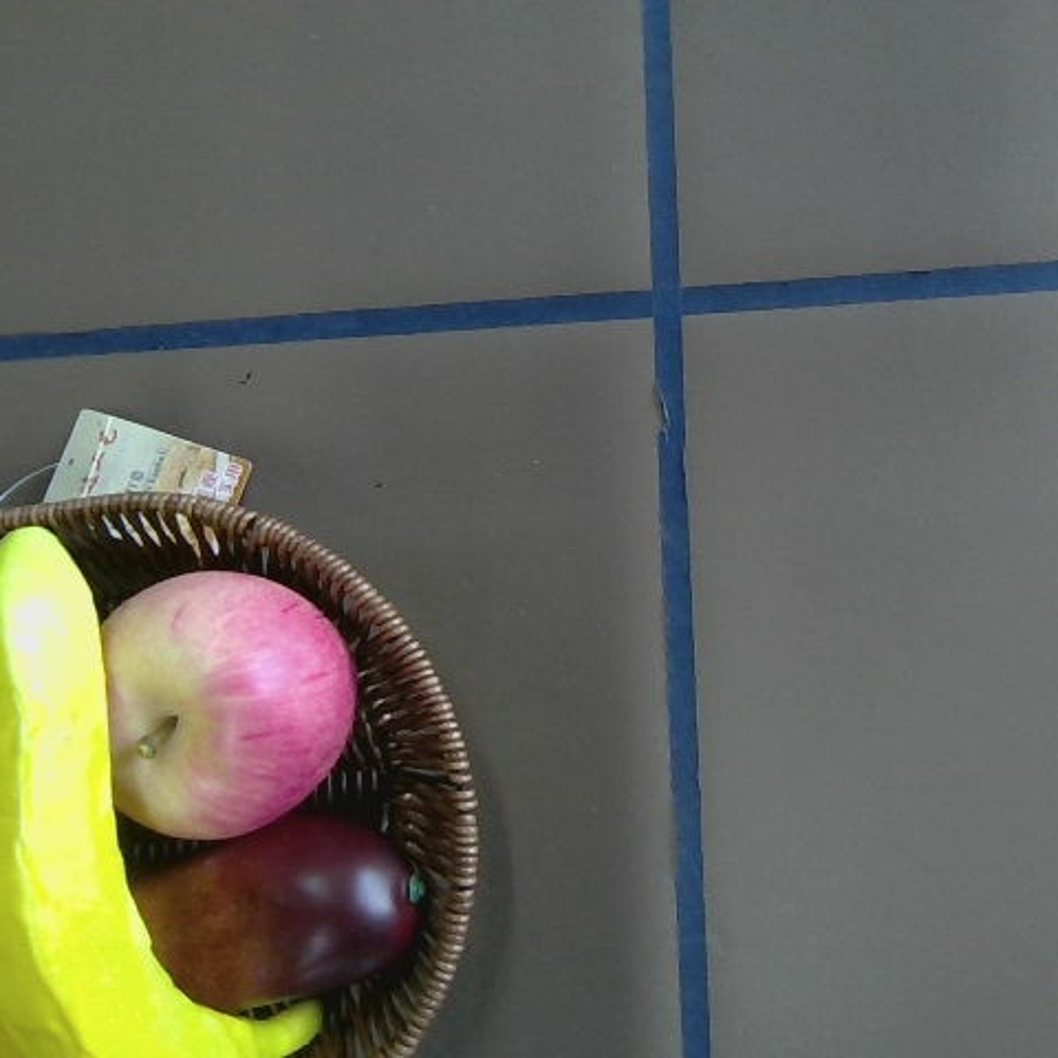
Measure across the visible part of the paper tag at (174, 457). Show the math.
Actual span ≈ 6.8 cm
Edges: (63, 456), (239, 458)
Apparent span = √((239 − 63)² + (458 − 456)²) = 176 px
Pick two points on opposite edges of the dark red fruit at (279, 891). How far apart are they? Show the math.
Actual span ≈ 5.5 cm
Edges: (256, 834), (322, 995)
Apparent span = √((322 − 256)² + (995 − 834)²) = 174 px
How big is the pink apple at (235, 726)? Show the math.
Actual span ≈ 8.0 cm
Edges: (225, 572), (242, 834)
Apparent span = √((242 − 225)² + (834 − 572)²) = 263 px
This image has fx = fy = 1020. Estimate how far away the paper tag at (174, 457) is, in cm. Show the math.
Depth = focal length × actual span ÷ apparent span = 1020 × 6.8 ÷ 176 = 39.4 cm
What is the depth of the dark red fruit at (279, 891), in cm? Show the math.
Depth = focal length × actual span ÷ apparent span = 1020 × 5.5 ÷ 174 = 32.2 cm
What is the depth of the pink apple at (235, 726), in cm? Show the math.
Depth = focal length × actual span ÷ apparent span = 1020 × 8.0 ÷ 263 = 31.0 cm
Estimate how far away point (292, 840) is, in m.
0.325
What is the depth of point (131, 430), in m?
0.382
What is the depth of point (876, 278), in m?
0.358
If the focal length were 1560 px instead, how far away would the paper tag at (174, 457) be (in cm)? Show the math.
Depth = focal length × actual span ÷ apparent span = 1560 × 6.8 ÷ 176 = 60.3 cm
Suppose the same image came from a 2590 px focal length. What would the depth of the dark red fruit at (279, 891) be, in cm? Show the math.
Depth = focal length × actual span ÷ apparent span = 2590 × 5.5 ÷ 174 = 81.9 cm
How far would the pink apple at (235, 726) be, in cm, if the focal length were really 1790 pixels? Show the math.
Depth = focal length × actual span ÷ apparent span = 1790 × 8.0 ÷ 263 = 54.4 cm
